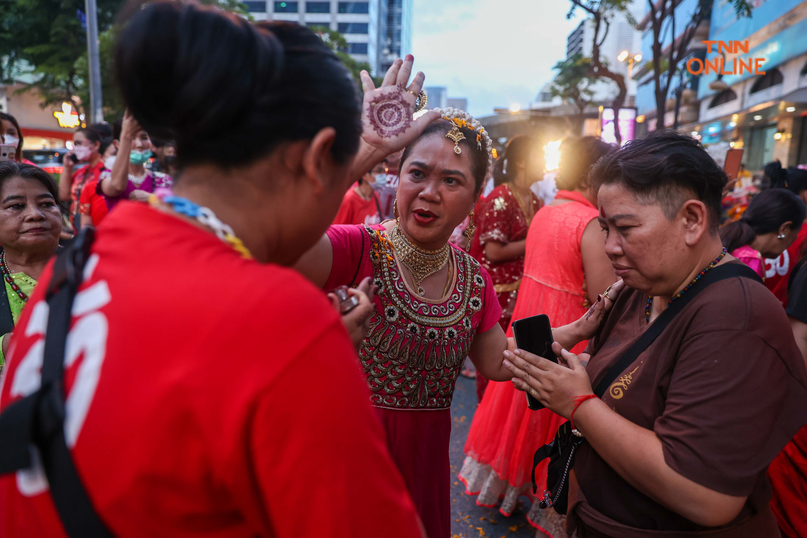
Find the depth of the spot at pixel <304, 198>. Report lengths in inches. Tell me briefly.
Around 25.1 inches.

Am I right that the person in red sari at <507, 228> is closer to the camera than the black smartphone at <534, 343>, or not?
no

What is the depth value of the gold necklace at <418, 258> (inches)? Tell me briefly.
I'd estimate 45.0 inches.

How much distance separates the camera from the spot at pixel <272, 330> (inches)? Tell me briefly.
21.0 inches or so.

